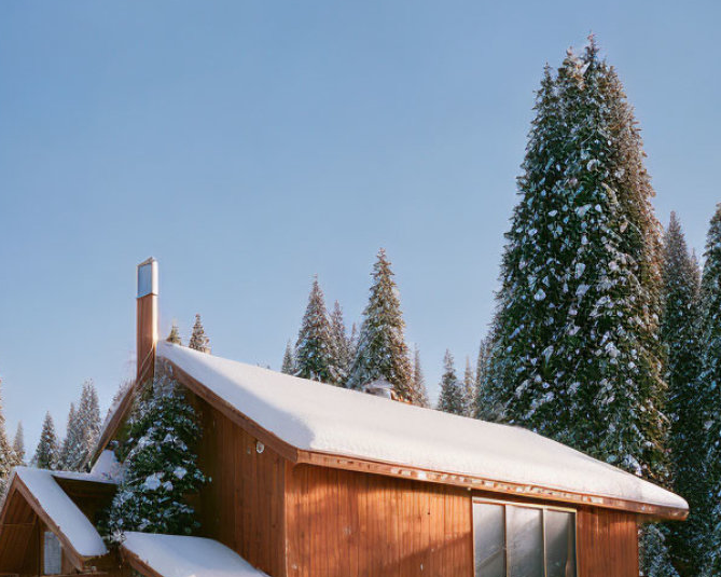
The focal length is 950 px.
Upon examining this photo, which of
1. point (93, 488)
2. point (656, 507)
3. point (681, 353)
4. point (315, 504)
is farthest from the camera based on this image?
point (681, 353)

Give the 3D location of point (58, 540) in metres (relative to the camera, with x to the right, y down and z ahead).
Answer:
(-4.89, 4.09, 15.32)

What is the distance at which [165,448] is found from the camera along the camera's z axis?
46.9 ft

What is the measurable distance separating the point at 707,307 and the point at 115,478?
2520 cm

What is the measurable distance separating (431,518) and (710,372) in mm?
22080

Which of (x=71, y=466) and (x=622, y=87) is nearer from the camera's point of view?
(x=622, y=87)

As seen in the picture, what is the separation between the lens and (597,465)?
2008cm

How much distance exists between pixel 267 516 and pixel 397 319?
88.7ft

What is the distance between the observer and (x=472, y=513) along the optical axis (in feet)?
51.4

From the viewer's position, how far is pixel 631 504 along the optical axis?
1827 cm

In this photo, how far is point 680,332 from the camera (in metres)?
38.0

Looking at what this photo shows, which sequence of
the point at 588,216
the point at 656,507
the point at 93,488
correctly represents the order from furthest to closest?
the point at 588,216
the point at 656,507
the point at 93,488

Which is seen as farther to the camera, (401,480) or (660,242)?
(660,242)

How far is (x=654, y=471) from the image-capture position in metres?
28.5

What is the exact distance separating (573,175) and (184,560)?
2095cm

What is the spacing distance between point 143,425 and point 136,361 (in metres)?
1.82

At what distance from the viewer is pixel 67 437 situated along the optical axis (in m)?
74.0

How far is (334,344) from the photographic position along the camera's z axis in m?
43.8

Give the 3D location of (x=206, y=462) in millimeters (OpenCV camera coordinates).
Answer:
(-2417, 2722, 14888)

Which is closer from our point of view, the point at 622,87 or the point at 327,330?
the point at 622,87

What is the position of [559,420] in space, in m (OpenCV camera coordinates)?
(6.11, 4.04, 29.39)

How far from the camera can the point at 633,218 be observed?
99.9 feet

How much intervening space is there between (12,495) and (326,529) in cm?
556
